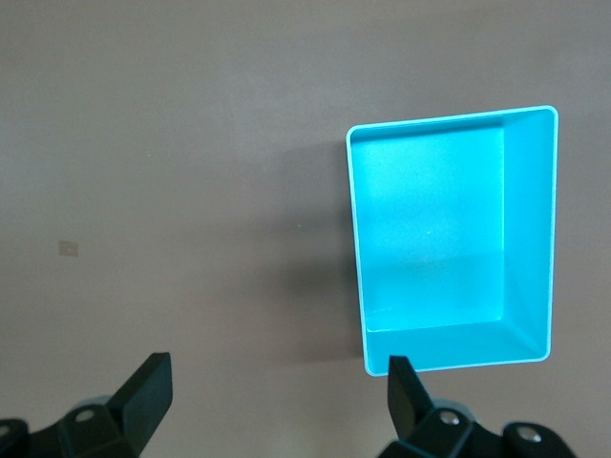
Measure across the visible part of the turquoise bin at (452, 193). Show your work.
True size ≈ 25.1 cm
Edge pixels: (355, 249), (553, 233)
Apparent size = √((553 - 355)² + (249 - 233)²) = 199 px
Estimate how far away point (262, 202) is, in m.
0.54
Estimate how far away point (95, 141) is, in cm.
52.5
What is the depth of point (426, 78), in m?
0.50
